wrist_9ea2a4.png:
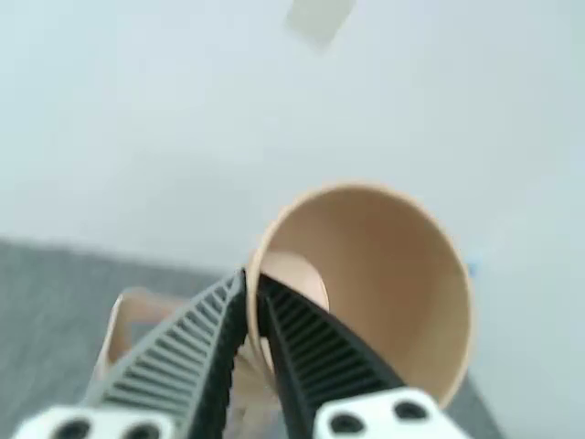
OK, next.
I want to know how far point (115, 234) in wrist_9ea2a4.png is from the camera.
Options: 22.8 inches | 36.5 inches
22.8 inches
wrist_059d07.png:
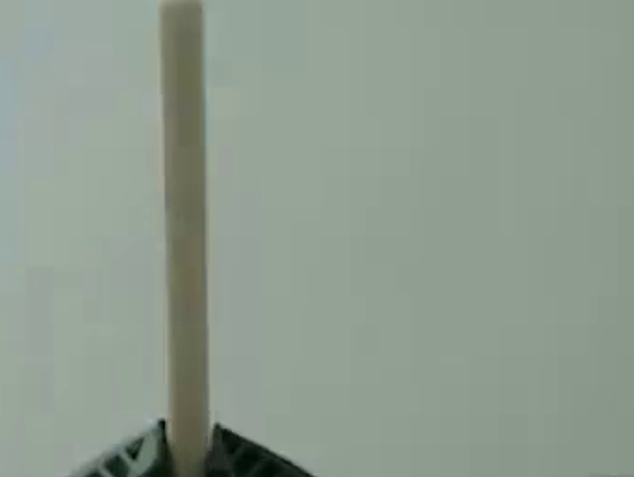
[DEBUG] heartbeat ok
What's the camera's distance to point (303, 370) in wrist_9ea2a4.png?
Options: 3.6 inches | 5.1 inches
3.6 inches
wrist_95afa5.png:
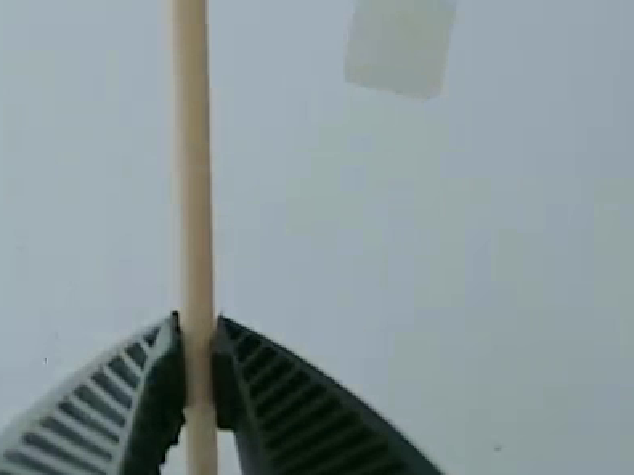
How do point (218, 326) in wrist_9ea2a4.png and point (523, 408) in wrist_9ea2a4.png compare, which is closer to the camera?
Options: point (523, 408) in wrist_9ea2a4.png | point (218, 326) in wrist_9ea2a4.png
point (218, 326) in wrist_9ea2a4.png
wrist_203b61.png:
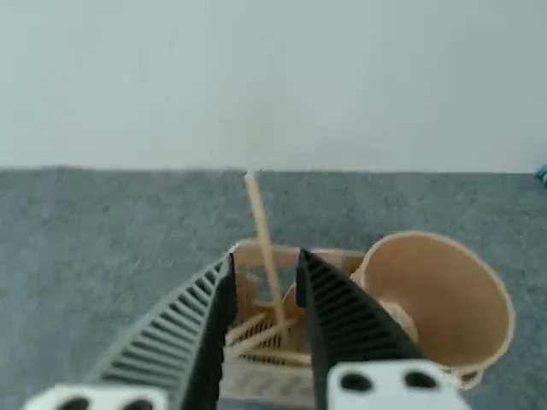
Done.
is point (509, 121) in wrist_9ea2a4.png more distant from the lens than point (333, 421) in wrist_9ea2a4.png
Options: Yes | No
Yes
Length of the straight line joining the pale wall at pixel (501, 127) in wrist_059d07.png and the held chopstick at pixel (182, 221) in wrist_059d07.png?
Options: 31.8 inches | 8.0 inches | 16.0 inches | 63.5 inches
16.0 inches
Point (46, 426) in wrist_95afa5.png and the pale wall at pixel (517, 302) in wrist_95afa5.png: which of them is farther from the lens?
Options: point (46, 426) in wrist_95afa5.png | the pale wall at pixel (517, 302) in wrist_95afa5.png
the pale wall at pixel (517, 302) in wrist_95afa5.png
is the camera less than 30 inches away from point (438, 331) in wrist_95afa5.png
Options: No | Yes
Yes
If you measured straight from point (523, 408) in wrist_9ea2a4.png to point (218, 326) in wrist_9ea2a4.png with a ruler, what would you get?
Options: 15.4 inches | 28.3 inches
28.3 inches
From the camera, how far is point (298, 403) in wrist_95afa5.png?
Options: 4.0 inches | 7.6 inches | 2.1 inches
4.0 inches
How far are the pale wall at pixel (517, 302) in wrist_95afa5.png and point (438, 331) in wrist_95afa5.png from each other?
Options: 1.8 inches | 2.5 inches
1.8 inches
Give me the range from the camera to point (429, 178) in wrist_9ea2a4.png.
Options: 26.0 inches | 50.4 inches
26.0 inches
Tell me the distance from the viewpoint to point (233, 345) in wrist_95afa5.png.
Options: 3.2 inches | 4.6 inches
4.6 inches
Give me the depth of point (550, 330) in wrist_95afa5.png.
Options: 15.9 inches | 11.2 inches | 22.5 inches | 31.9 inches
15.9 inches
